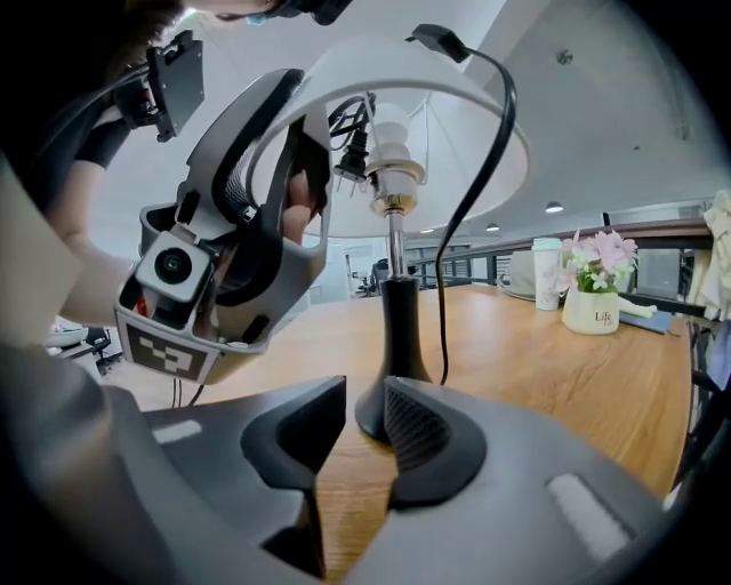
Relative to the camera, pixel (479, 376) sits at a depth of 18.5 centimetres.
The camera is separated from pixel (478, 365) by 20.9 centimetres.
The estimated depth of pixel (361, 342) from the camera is 35.0 centimetres.
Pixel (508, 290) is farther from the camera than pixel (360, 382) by 31.3 centimetres.
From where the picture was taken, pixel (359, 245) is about 361.9 centimetres away.
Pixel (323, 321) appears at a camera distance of 55.5 centimetres.
